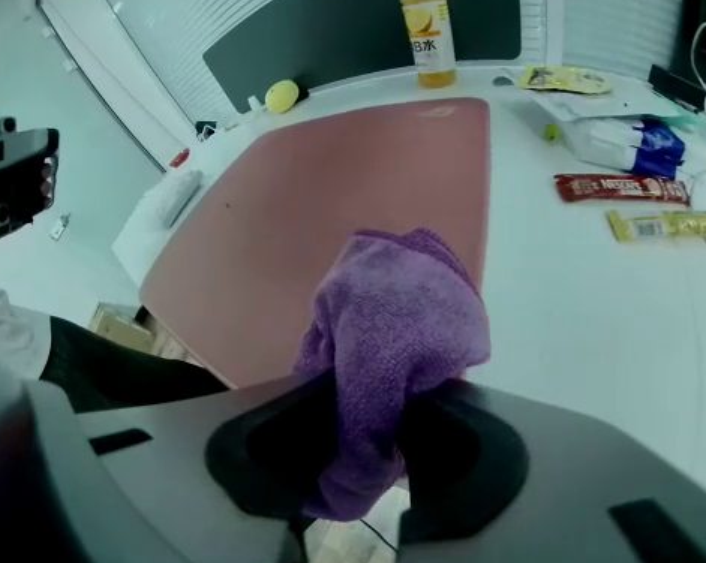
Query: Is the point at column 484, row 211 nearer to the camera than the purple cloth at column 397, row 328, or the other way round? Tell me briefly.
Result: The purple cloth at column 397, row 328 is nearer the lens.
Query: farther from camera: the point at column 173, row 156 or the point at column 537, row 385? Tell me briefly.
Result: I think the point at column 173, row 156.
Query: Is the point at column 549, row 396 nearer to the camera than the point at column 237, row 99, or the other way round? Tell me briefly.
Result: The point at column 549, row 396, by the look of it.
